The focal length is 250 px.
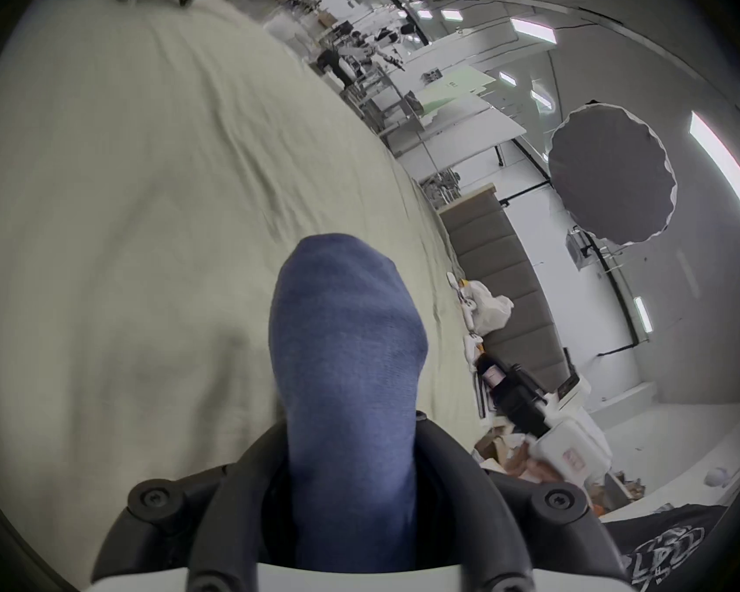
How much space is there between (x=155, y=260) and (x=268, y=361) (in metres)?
0.12

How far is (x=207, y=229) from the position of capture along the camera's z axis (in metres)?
0.18

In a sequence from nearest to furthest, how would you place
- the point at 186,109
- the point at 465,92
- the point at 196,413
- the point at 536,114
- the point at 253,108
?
the point at 196,413
the point at 186,109
the point at 253,108
the point at 465,92
the point at 536,114

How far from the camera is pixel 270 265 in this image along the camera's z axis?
227 mm

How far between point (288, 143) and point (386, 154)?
0.69m

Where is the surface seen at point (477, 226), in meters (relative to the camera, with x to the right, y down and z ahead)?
(0.573, -0.365, 1.208)

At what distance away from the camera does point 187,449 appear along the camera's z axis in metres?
0.11

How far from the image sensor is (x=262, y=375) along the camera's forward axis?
178 millimetres

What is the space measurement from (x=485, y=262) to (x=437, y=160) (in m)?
2.22

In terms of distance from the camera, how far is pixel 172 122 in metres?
0.16

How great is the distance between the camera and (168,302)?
0.13 metres

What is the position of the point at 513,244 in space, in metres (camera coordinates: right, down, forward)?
(0.706, -0.253, 1.070)

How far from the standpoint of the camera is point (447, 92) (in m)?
2.83

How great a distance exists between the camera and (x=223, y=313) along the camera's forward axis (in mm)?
168

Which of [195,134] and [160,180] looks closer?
[160,180]

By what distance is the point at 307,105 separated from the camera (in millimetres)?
452

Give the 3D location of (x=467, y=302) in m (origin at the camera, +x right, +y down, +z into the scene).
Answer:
(0.397, 0.027, 0.965)

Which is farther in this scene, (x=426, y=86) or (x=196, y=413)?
(x=426, y=86)

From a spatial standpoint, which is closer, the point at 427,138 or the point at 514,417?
the point at 514,417

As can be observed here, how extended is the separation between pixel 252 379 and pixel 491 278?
1.15 m

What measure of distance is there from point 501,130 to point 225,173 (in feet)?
10.71

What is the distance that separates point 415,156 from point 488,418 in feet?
10.90

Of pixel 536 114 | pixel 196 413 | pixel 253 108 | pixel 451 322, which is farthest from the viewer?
pixel 536 114
